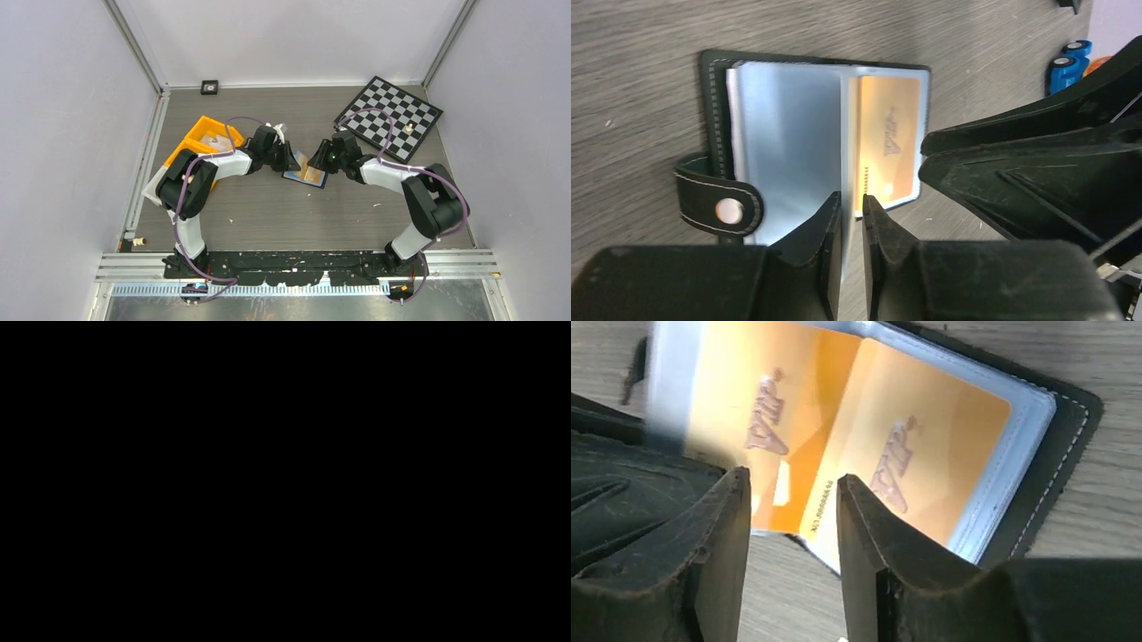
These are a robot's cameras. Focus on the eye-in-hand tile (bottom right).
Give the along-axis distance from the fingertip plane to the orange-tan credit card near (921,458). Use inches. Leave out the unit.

0.6

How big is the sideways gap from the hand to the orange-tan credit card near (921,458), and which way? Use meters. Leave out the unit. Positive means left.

-0.043

